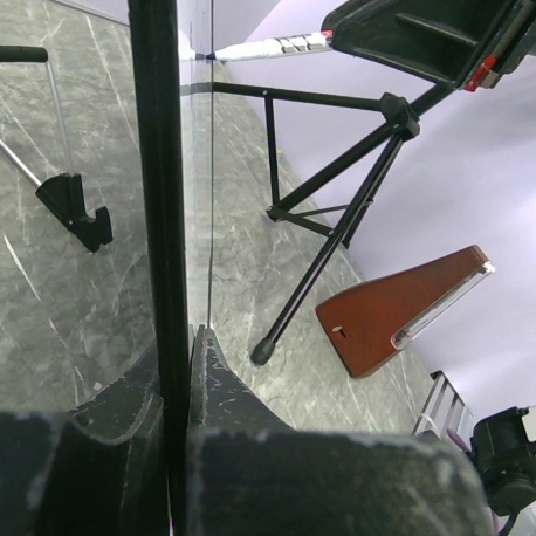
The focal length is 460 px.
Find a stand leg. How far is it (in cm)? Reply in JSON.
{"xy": [263, 350], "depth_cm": 46.7}
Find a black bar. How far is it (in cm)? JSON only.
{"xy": [152, 16], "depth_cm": 5.9}
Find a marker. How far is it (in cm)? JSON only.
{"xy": [316, 41], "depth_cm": 25.0}
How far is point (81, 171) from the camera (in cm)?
44.7
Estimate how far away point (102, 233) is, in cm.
39.8
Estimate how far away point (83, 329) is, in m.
0.355
